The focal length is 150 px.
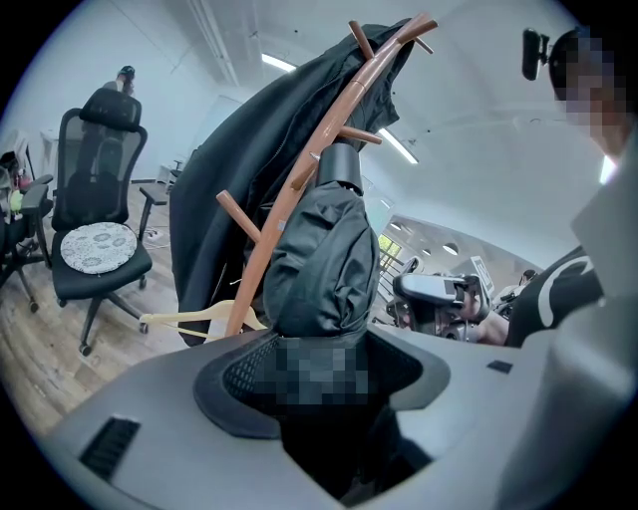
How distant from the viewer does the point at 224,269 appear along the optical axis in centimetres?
27.8

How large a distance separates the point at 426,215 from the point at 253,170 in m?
4.303

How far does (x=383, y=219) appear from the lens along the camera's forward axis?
4.289 m

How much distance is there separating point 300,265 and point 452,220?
4.058 metres

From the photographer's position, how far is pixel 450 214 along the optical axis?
110.44 inches

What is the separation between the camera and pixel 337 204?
0.298 ft

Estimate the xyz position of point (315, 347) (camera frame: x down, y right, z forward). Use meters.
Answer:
(0.052, -0.003, 0.076)

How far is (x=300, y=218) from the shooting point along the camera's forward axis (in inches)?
3.53

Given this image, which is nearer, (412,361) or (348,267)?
(412,361)

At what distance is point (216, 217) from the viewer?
0.786 feet

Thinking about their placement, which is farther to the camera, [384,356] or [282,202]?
[282,202]

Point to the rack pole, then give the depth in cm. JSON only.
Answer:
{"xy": [299, 178], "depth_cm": 19.4}

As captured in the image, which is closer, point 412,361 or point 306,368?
point 412,361

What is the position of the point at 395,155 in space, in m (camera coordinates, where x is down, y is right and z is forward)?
(-2.579, 1.940, 3.295)

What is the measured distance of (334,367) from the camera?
0.070 m

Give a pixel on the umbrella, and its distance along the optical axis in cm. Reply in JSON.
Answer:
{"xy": [324, 268], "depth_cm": 7.7}

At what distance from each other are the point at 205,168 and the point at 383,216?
4.654m

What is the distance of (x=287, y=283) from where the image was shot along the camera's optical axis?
8.2 cm

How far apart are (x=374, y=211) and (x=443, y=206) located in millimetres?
1856
